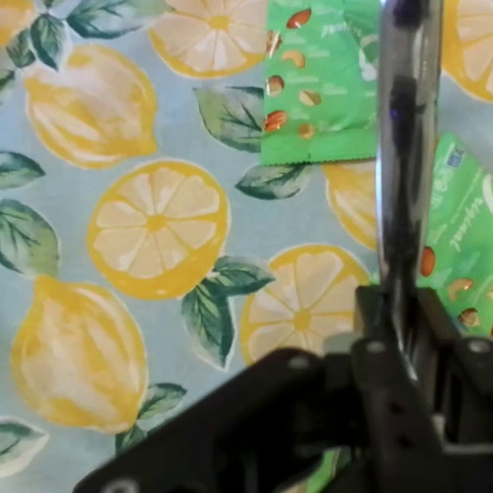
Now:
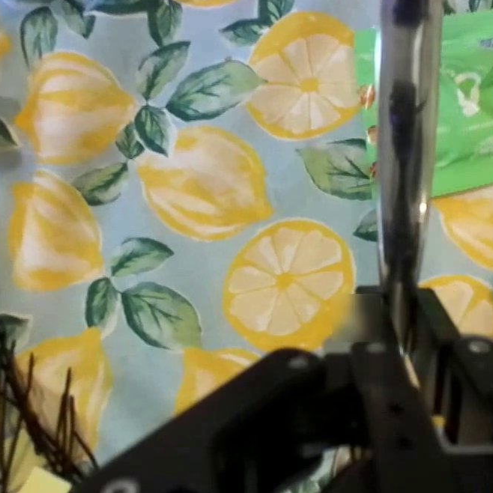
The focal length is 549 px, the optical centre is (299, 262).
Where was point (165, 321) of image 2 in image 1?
[22, 244]
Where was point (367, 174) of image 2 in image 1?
[260, 127]
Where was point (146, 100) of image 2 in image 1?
[47, 7]
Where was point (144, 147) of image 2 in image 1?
[36, 58]
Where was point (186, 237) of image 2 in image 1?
[61, 160]
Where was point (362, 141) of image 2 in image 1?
[261, 91]
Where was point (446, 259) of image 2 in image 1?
[322, 228]
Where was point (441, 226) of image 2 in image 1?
[326, 194]
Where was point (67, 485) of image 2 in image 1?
out of view
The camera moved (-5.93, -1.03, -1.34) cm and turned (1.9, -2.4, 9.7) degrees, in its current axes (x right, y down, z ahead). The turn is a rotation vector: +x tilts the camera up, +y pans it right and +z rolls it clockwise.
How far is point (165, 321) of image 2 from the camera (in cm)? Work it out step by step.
Same point in image 1: (22, 244)
Lens distortion: small
With the camera's turn undone = (22, 244) rotated by (-1.9, 2.4, -9.7) degrees = (52, 306)
Parallax in x = 52 - 165 = -113 px
Pixels from centre = 52 - 299 = -247 px
Depth = (focal length * move right - pixels from centre * move ahead) / parallax = (549 * (-5.93) - (-247) * (-1.34)) / (-113) = (-3255.57 - 330.98) / (-113) = -3586.55 / (-113) = 31.7 cm
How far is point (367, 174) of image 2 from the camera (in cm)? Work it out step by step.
Same point in image 1: (260, 127)
Lens distortion: small
With the camera's turn undone = (260, 127) rotated by (-1.9, 2.4, -9.7) degrees = (263, 153)
Parallax in x = 263 - 367 = -104 px
Pixels from centre = 263 - 299 = -36 px
Depth = (focal length * move right - pixels from centre * move ahead) / parallax = (549 * (-5.93) - (-36) * (-1.34)) / (-104) = (-3255.57 - 48.24) / (-104) = -3303.81 / (-104) = 31.8 cm
